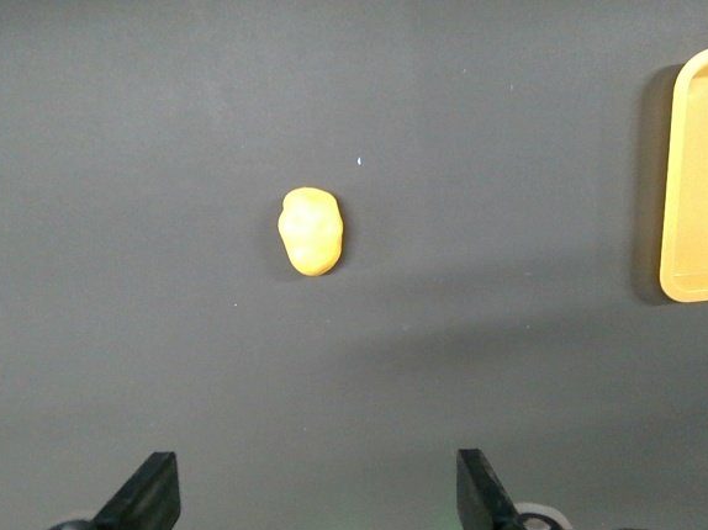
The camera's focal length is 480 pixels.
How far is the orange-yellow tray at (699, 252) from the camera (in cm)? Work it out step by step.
Real span ≈ 26.2 cm
Edges: (699, 53), (699, 300)
Span in the image = 300 - 53 = 247 px
Distance from the camera = focal length * real span / span in the image = 480 * 26.2 / 247 = 50.9 cm
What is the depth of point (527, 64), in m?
0.500
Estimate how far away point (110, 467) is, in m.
0.629
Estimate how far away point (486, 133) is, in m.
0.518
